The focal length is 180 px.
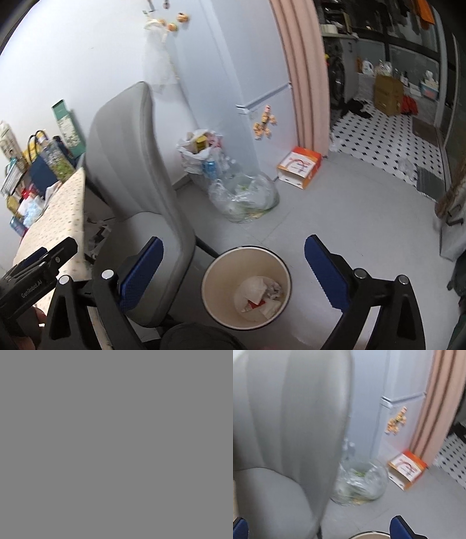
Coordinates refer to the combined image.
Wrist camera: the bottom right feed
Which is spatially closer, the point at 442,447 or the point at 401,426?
the point at 401,426

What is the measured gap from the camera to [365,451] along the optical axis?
45.02 inches

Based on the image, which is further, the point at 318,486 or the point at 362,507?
the point at 362,507

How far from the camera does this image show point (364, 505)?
104.9 cm

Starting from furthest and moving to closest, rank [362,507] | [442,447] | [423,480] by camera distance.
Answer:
[442,447]
[423,480]
[362,507]

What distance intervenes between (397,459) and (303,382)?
0.988 m

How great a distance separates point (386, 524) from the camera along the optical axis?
3.138 feet

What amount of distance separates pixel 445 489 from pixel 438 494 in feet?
0.357

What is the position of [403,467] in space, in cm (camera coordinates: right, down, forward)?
(38.7, 15.2, 121.3)

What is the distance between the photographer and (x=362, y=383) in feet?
3.131

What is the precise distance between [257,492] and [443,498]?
4.060 ft

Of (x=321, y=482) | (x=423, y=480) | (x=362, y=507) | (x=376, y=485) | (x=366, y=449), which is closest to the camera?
(x=321, y=482)

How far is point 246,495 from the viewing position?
0.500 m

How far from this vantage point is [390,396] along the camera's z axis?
0.859 m

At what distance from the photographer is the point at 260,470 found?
601 millimetres

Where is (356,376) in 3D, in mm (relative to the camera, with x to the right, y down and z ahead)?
(51, -386, 963)

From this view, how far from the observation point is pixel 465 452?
174.2cm

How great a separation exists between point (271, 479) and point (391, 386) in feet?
2.235

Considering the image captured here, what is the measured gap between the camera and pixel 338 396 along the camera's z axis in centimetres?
36.3

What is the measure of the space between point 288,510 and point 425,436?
110.3cm

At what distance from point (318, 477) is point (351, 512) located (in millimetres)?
645

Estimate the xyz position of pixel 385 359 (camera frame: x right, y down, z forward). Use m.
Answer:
(0.187, -0.414, 0.785)

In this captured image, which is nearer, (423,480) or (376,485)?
(376,485)
